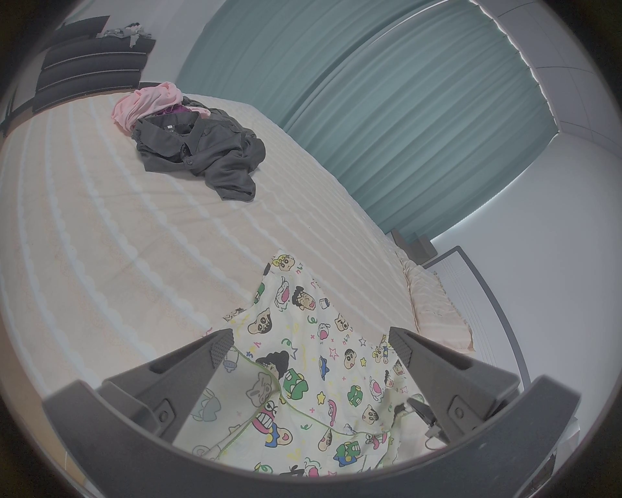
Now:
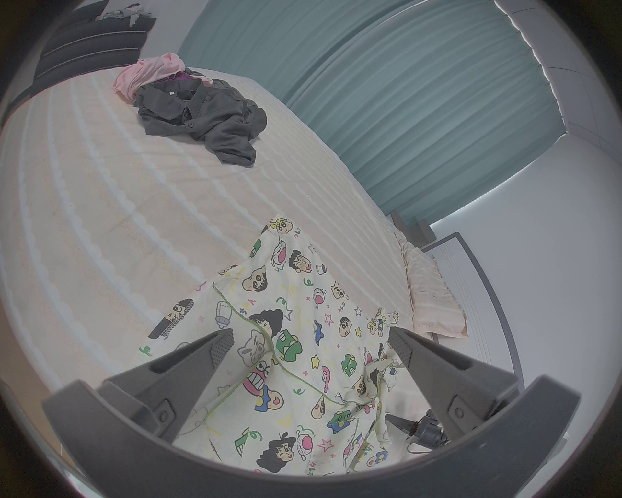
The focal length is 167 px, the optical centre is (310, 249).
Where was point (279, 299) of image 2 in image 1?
[284, 340]
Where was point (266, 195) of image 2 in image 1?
[267, 230]
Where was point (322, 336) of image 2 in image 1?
[327, 370]
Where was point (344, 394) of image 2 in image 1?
[353, 423]
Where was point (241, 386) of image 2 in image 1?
[251, 426]
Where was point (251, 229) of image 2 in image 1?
[254, 268]
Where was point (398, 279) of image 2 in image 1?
[402, 301]
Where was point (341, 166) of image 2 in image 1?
[340, 188]
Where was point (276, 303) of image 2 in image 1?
[281, 345]
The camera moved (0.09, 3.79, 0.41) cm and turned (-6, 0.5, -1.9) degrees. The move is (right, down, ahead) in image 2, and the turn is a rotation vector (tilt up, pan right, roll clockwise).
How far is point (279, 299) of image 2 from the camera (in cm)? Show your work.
In image 1: (284, 340)
Lens distortion: too large to triangulate
Depth ≈ 25.7 cm
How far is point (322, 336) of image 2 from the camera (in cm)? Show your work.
In image 1: (327, 370)
Lens distortion: too large to triangulate
Depth ≈ 28.8 cm
